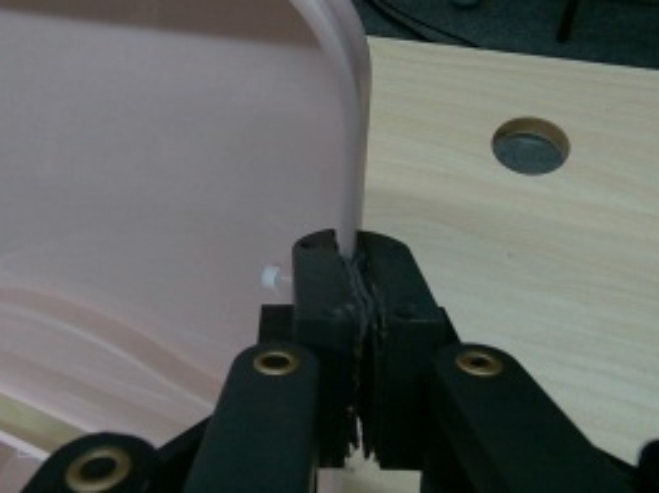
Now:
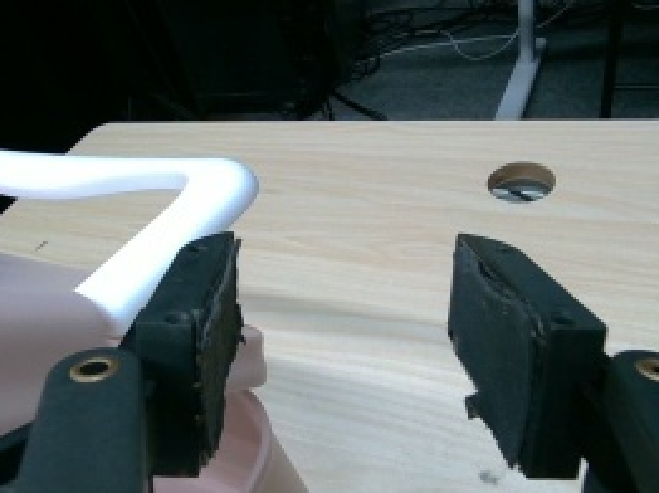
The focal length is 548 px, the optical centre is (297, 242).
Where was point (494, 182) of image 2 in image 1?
[496, 140]
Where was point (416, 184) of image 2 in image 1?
[408, 136]
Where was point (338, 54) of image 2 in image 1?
out of view
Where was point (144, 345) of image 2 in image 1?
on the gripper
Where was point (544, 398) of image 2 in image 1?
on the gripper
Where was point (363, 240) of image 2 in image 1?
hidden
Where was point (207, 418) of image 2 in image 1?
on the gripper
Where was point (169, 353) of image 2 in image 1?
on the gripper
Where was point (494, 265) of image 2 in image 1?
on the gripper
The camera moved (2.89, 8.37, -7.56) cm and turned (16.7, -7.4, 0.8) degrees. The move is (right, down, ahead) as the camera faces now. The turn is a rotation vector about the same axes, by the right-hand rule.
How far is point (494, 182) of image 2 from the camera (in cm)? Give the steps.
In image 1: (496, 140)
Lens distortion: small
Corrected for the turn = (496, 140) rotated by (-16.7, 7.4, -0.8) degrees = (577, 297)
Parallax in y = 297 - 182 = 115 px
Pixels from centre = 297 - 242 = 55 px
Depth = (focal length * move down - pixels from centre * move ahead) / parallax = (548 * 8.37 - 55 * (-7.56)) / 115 = (4586.76 - (-415.8)) / 115 = 5002.56 / 115 = 43.5 cm
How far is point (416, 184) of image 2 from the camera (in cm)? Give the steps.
In image 1: (408, 136)
Lens distortion: small
Corrected for the turn = (408, 136) rotated by (-16.7, 7.4, -0.8) degrees = (482, 294)
Parallax in y = 294 - 184 = 110 px
Pixels from centre = 294 - 242 = 52 px
Depth = (focal length * move down - pixels from centre * move ahead) / parallax = (548 * 8.37 - 52 * (-7.56)) / 110 = (4586.76 - (-393.12)) / 110 = 4979.88 / 110 = 45.3 cm
